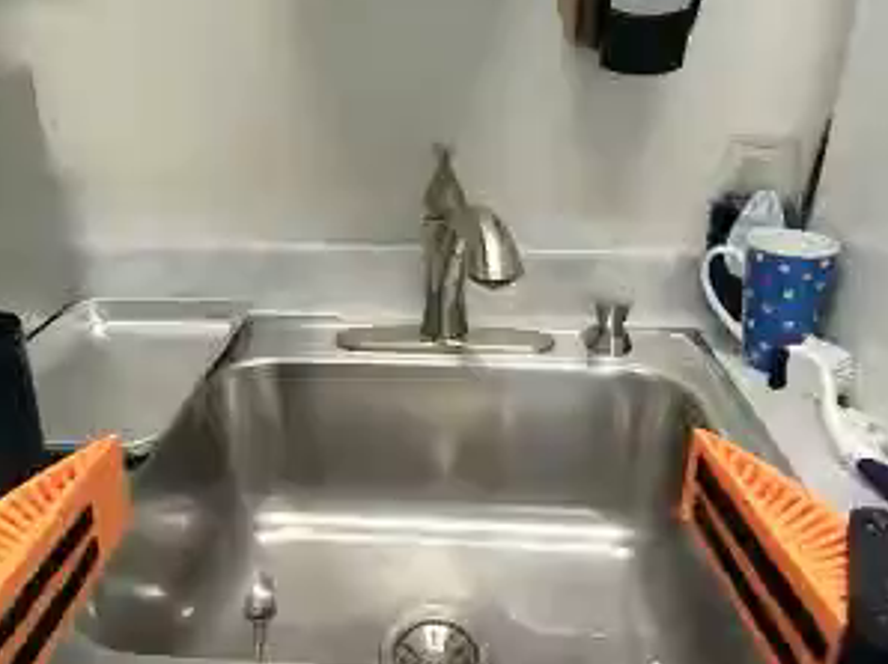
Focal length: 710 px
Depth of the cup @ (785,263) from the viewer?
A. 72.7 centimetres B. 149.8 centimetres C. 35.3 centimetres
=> A
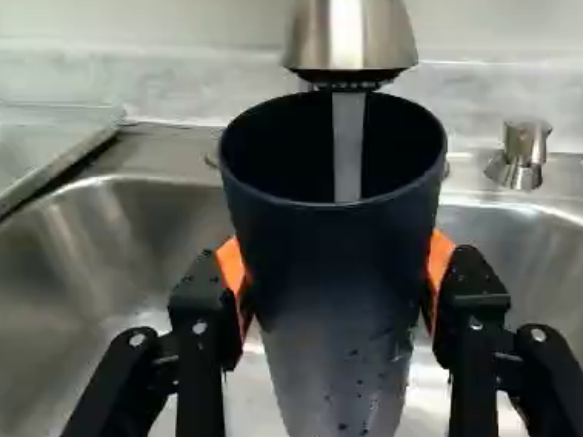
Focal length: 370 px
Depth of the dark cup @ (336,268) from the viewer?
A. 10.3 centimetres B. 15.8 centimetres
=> A
